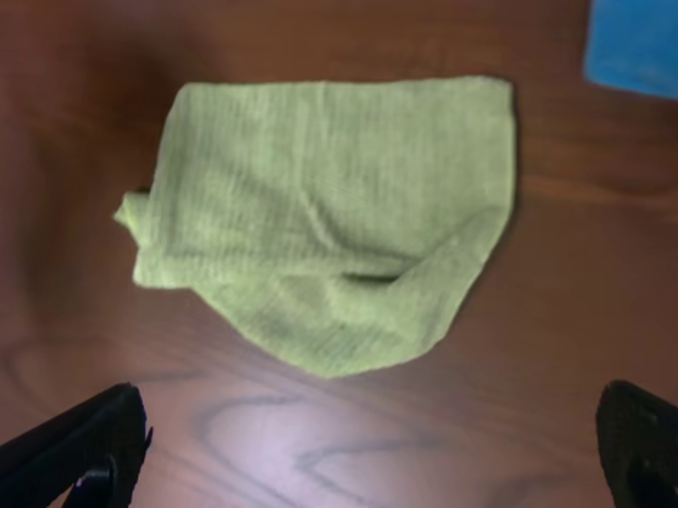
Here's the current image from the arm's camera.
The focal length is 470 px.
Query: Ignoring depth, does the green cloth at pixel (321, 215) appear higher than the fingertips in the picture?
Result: Yes.
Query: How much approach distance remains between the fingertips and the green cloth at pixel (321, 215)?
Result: Measured along the approach axis, the fingertips are short of the green cloth at pixel (321, 215) by 0.274 m.
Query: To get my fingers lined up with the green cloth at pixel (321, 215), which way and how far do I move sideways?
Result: To line the gripper up with the green cloth at pixel (321, 215), it needs to move 0.035 m left.
